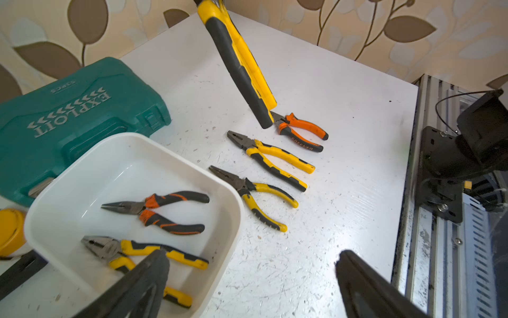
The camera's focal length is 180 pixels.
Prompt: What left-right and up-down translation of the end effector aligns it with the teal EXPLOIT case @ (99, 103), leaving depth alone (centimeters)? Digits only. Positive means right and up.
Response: [-27, 3]

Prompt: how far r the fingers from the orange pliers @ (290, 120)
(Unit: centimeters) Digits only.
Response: 31

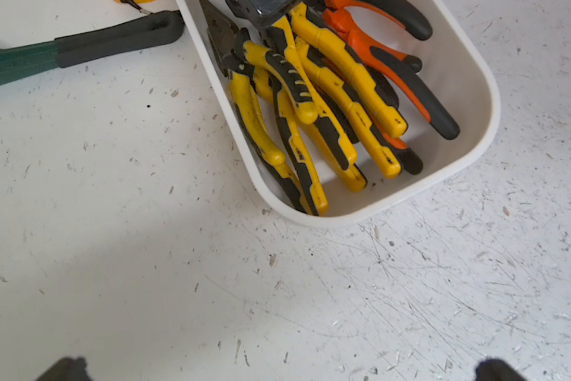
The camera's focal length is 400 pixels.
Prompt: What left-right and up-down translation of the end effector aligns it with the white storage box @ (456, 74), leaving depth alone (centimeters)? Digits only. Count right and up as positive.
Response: [12, 1]

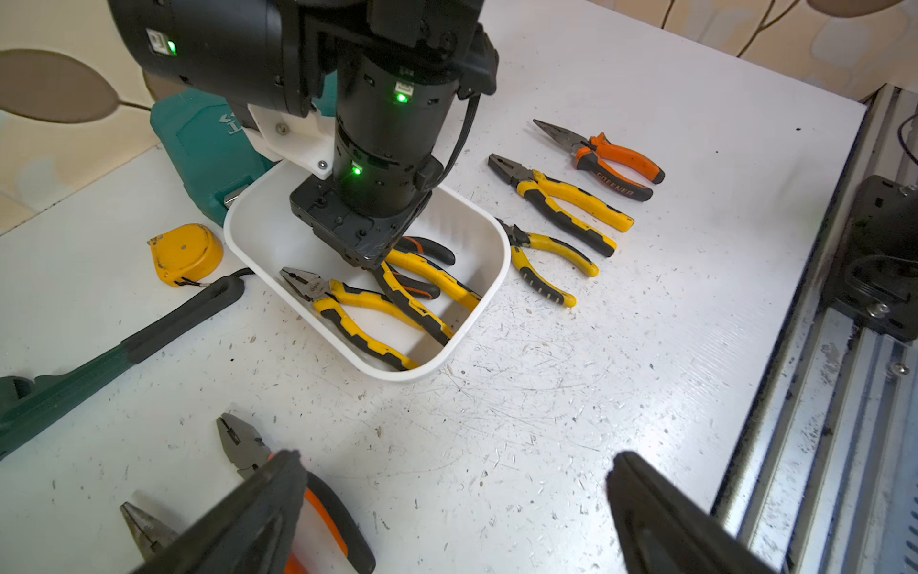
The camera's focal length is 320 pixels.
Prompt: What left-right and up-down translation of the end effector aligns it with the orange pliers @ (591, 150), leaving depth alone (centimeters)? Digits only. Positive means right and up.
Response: [16, 5]

